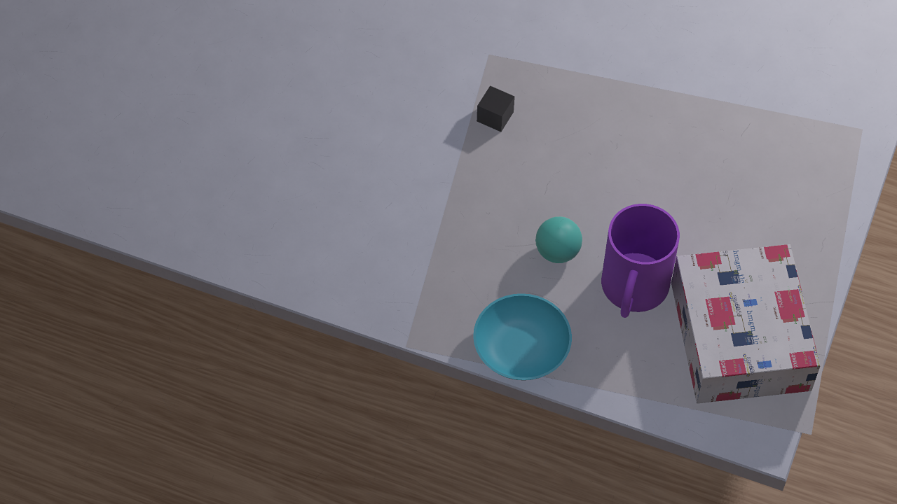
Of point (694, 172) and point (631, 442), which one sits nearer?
point (694, 172)

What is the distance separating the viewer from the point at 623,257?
2486 millimetres

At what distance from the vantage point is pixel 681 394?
8.272ft

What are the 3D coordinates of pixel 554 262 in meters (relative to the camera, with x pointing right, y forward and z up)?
(0.128, 2.590, -0.012)

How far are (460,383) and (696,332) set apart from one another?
36.22 inches

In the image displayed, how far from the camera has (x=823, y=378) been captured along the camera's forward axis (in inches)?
132.94

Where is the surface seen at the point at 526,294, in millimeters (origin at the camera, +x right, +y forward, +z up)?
(93, 2559, -51)

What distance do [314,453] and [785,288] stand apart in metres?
1.018

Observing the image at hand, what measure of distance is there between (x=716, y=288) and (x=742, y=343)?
77mm

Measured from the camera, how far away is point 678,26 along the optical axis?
9.191ft

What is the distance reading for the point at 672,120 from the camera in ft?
8.937

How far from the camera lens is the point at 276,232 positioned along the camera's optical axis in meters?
2.630

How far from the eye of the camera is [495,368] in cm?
251.6

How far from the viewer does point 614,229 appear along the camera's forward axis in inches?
99.97

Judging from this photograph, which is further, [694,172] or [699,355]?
[694,172]

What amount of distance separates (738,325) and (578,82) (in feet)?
1.420

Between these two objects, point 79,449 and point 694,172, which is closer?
point 694,172
